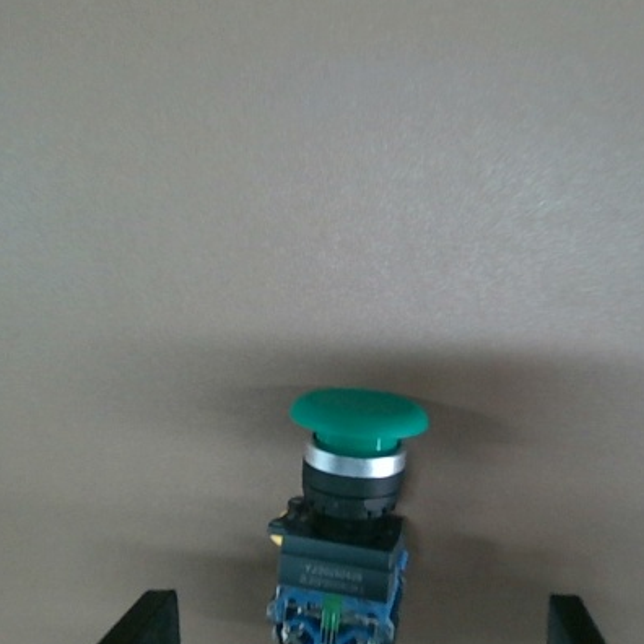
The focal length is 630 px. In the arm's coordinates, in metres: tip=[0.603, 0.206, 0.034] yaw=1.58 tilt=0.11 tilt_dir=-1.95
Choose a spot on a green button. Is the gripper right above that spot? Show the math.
Green button: pixel (345, 517)
Where the gripper would land: (376, 590)
Offset right in the picture: about -0.010 m
Offset up in the picture: about 0.019 m
Picture right, in the arm's axes = (cos(yaw), sin(yaw)) = (cos(1.58), sin(1.58)) = (-0.009, 1.000)
Picture up, in the arm's axes = (-sin(yaw), cos(yaw)) = (-1.000, -0.009)
Move = offset right * picture right + offset up * picture up = -0.010 * (-0.009, 1.000) + 0.019 * (-1.000, -0.009) = (-0.019, -0.010) m
Target = tip + move = (0.603, 0.206) + (-0.019, -0.010) = (0.584, 0.196) m
Length of the move = sqrt((-0.019)^2 + (-0.010)^2) = 0.021 m
Lined up (within 0.02 m)? 0.021 >= 0.02, so no
